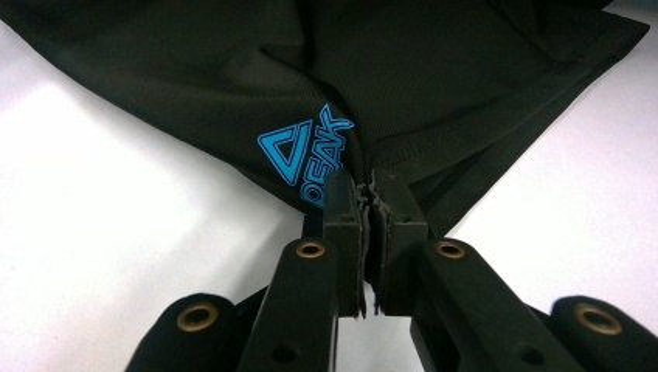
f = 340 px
(1) The shorts located at (388, 93) is how far from the camera, in cm?
Solution: 15.0 cm
(2) camera distance: the spot at (205, 103) less than the spot at (24, 70)?
Solution: Yes
(3) Does the small blue triangle logo located at (292, 168) fall at a range of less than 5 cm from the camera?
Solution: No
(4) Distance, the shorts located at (388, 93) to the spot at (540, 210), in cm?
Solution: 8.0 cm
(5) What's the camera-distance offset of the spot at (42, 65) beyond the spot at (53, 168), in cm?
Solution: 2.2 cm
